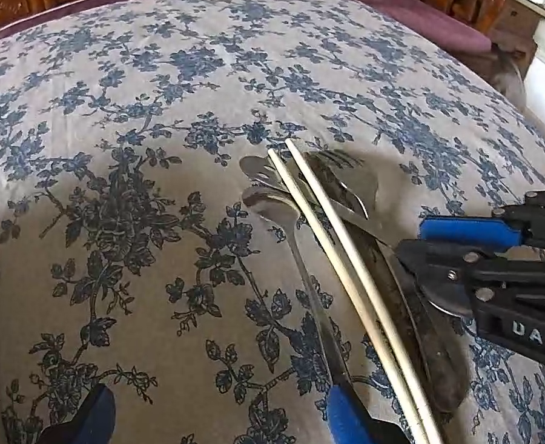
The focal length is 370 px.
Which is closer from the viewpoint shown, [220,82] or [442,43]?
[220,82]

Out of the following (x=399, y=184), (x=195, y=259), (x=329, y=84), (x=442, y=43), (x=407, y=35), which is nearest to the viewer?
(x=195, y=259)

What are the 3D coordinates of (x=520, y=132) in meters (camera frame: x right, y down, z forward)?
(0.276, -0.112, 0.341)

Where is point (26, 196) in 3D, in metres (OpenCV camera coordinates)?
(-0.154, -0.023, 0.201)

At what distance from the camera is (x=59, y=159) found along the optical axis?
0.735ft

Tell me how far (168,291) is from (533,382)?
207mm

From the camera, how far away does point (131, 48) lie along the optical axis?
0.34 m

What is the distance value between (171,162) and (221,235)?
6.7 cm

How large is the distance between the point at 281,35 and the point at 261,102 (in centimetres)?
16.0

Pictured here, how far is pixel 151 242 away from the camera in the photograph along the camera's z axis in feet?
0.61

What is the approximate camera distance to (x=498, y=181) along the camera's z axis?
267mm

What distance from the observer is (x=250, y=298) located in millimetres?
172

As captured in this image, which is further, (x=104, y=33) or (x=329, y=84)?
(x=104, y=33)

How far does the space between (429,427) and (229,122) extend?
225mm

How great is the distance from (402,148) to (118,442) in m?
0.26

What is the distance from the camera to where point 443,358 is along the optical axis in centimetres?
16.3

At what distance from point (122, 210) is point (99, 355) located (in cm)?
8.6

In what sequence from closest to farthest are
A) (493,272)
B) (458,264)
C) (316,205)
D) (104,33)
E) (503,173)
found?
(493,272) < (458,264) < (316,205) < (503,173) < (104,33)

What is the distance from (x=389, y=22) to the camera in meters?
0.50

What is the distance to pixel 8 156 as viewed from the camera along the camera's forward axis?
0.23 meters

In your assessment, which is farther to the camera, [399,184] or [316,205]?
[399,184]

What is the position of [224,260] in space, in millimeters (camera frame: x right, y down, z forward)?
(-24, 19, 184)

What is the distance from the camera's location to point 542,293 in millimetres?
105
